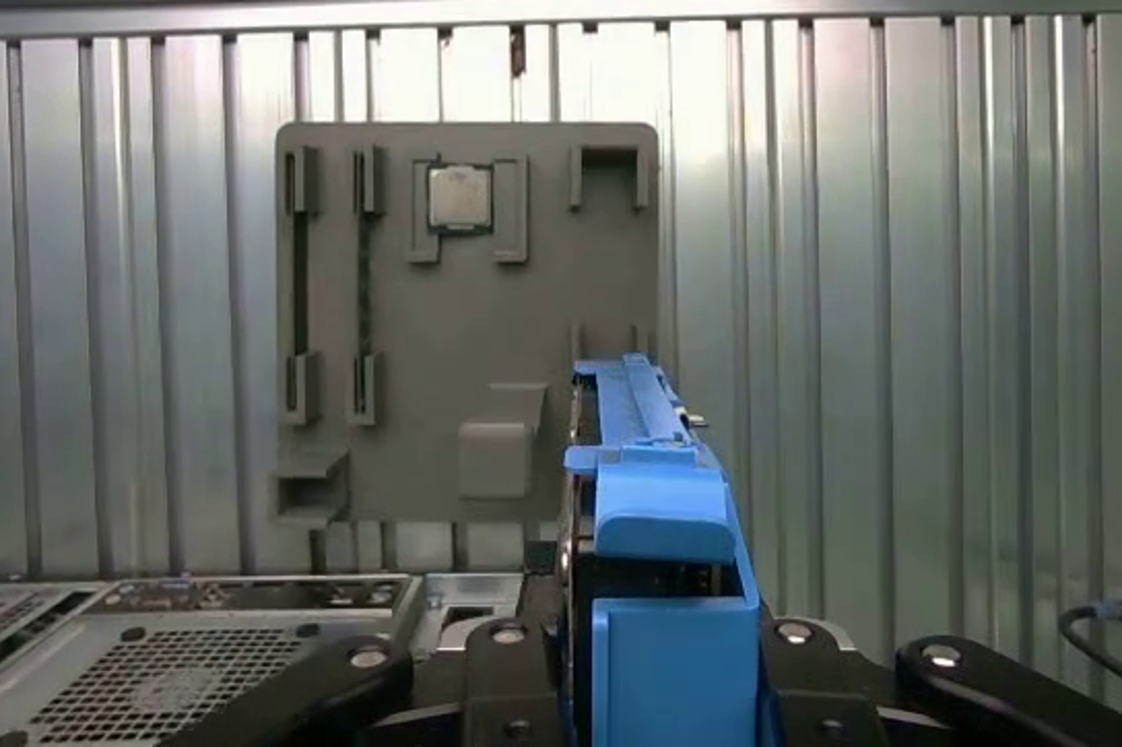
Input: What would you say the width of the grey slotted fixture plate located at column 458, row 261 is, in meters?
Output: 0.200 meters
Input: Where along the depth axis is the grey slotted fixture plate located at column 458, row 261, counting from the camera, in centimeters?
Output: 44.4 centimeters
